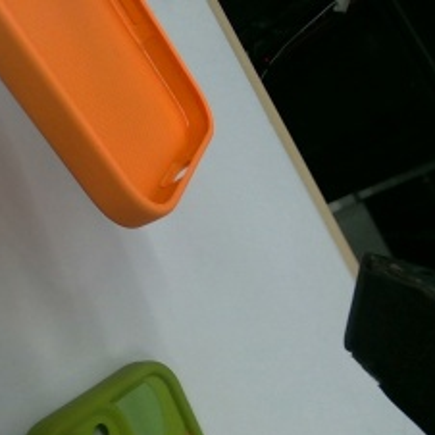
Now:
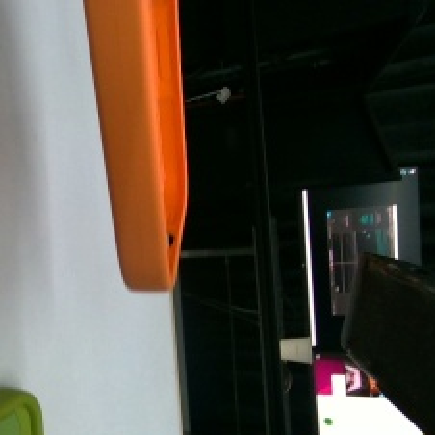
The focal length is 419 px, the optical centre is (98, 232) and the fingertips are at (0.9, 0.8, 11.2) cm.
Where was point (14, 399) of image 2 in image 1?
[138, 370]
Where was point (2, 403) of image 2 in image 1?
[128, 375]
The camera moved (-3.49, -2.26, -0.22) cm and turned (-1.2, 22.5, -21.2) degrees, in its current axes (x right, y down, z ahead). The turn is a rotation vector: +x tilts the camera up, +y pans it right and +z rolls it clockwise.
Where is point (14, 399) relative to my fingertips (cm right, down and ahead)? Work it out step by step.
In image 1: (138, 370)
Lens distortion: small
Corrected for the turn = (138, 370) rotated by (1.2, -22.5, 21.2) degrees = (-82, 343)
Shift in x = -82 - 14 = -96 px
Pixels from centre = -82 - 98 = -180 px
Depth = (focal length * move right - pixels from centre * move ahead) / shift = (419 * (-3.49) - (-180) * (-0.22)) / (-96) = (-1462.31 - 39.6) / (-96) = -1501.91 / (-96) = 15.6 cm
Right of the camera = (x - centre x) * depth / focal length = (14 - 98) * 15.6 / 419 = -3.1 cm
Down from the camera = (y - centre y) * depth / focal length = (399 - 232) * 15.6 / 419 = 6.2 cm
From the fingertips = (right, down, depth) - fingertips = (-3.1, 6.2, 15.6) - (0.9, 0.8, 11.2) = (-4.0, 5.4, 4.4) cm
Between the fingers? no
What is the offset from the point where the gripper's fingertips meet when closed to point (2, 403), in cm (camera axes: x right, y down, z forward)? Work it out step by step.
In image 1: (128, 375)
Lens distortion: small
Corrected for the turn = (128, 375) rotated by (1.2, -22.5, 21.2) degrees = (-95, 345)
Shift in x = -95 - 2 = -97 px
Pixels from centre = -95 - 98 = -193 px
Depth = (focal length * move right - pixels from centre * move ahead) / shift = (419 * (-3.49) - (-193) * (-0.22)) / (-97) = (-1462.31 - 42.46) / (-97) = -1504.77 / (-97) = 15.5 cm
Right of the camera = (x - centre x) * depth / focal length = (2 - 98) * 15.5 / 419 = -3.6 cm
Down from the camera = (y - centre y) * depth / focal length = (403 - 232) * 15.5 / 419 = 6.3 cm
From the fingertips = (right, down, depth) - fingertips = (-3.6, 6.3, 15.5) - (0.9, 0.8, 11.2) = (-4.5, 5.5, 4.3) cm
Between the fingers? no
